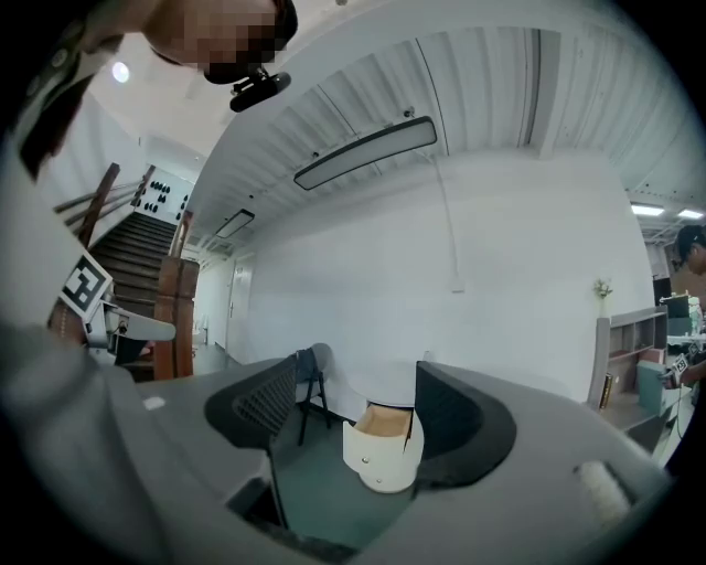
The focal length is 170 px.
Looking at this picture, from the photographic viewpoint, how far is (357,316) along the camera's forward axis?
1.42m

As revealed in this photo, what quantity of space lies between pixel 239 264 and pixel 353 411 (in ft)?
10.53

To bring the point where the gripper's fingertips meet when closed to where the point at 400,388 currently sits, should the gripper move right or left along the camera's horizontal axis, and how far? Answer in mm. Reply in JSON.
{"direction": "right", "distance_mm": 228}

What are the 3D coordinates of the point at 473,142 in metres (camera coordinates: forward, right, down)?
(0.994, 1.005, -1.178)

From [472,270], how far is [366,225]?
98.5 cm

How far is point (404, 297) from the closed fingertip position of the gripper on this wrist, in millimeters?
1197

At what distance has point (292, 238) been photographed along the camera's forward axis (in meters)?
2.08

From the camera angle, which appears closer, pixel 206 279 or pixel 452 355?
pixel 452 355

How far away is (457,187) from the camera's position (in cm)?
113.6

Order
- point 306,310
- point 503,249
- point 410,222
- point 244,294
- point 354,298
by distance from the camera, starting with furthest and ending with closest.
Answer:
point 244,294
point 306,310
point 354,298
point 410,222
point 503,249

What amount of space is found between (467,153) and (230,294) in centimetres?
434.3

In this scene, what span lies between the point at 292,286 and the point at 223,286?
270.6 cm

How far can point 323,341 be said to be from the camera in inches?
61.62

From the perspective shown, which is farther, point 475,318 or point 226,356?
point 226,356

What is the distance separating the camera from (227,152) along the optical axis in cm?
96.4

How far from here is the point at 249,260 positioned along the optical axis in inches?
105.24

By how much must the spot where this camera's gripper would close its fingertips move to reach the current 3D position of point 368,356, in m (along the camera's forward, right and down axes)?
(1.194, 0.109, 0.590)

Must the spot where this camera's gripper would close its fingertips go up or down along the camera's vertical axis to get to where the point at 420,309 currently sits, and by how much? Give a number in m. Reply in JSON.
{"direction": "down", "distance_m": 0.166}

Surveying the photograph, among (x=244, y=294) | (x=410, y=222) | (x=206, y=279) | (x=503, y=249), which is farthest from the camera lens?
(x=206, y=279)

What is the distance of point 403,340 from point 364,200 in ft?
4.46

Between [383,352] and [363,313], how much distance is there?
1.178 ft

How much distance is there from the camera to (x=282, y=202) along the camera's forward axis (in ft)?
6.63

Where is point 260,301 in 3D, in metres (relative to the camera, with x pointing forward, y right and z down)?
(2.253, -1.429, 0.329)

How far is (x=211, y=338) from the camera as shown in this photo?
342.1 cm

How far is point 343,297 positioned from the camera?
60.00 inches

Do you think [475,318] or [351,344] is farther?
[351,344]

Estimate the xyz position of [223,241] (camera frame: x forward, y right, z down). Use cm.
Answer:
(271.1, -264.0, -76.6)
